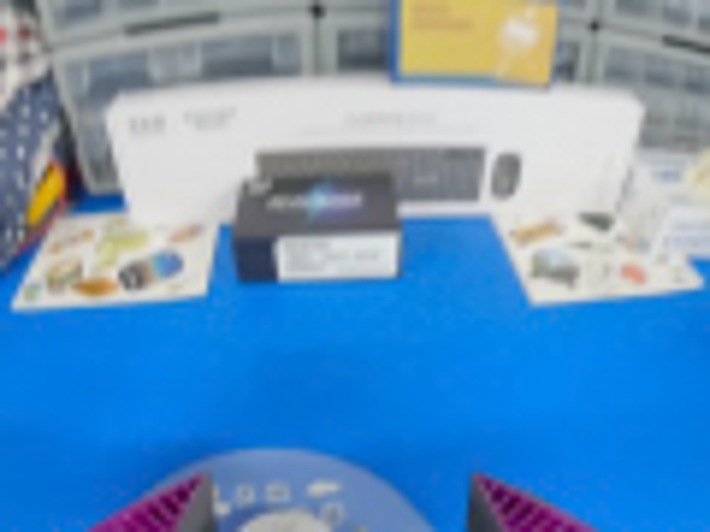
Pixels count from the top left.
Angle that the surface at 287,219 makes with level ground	2°
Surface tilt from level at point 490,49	89°
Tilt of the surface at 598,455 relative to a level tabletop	0°
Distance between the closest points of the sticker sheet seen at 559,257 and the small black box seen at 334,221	11.1cm
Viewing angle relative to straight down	49°
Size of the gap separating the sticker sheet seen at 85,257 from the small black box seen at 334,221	3.5cm
